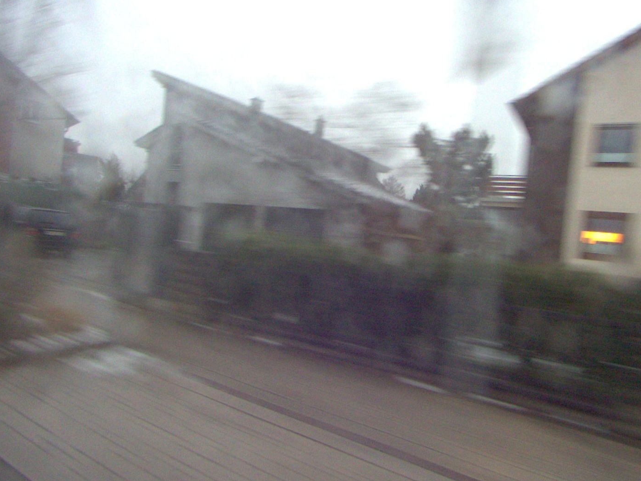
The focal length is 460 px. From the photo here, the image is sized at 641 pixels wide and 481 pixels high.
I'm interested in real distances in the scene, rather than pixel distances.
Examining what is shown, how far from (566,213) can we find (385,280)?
11.8 metres

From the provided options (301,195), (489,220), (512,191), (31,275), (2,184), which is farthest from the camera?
(512,191)

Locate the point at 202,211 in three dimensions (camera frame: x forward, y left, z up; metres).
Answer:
(16.84, 4.28, 1.02)

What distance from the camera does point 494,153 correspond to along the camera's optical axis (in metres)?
4.51

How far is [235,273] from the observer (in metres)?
7.05

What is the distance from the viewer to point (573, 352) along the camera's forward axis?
4.57 m

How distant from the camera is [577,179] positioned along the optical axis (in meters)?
14.8

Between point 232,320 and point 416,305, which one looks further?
point 232,320

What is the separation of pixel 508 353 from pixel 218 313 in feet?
14.6

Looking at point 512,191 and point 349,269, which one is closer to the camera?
point 349,269

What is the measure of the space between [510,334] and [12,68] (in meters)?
6.12

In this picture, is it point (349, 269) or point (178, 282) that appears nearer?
point (349, 269)

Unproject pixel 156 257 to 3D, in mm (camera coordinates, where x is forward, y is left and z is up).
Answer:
(7462, 2639, -271)

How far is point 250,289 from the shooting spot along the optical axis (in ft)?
22.8

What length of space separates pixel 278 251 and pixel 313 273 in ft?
2.24

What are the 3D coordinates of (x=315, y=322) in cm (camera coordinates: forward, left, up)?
(635, 7, -111)

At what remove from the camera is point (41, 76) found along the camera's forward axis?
503cm

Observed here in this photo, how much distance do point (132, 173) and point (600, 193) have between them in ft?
99.8

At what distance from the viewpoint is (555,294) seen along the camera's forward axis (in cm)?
469

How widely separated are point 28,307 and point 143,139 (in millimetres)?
25451

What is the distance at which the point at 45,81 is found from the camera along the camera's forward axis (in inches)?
198

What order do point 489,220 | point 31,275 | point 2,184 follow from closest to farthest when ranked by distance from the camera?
point 489,220 → point 2,184 → point 31,275

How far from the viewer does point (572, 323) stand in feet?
15.0
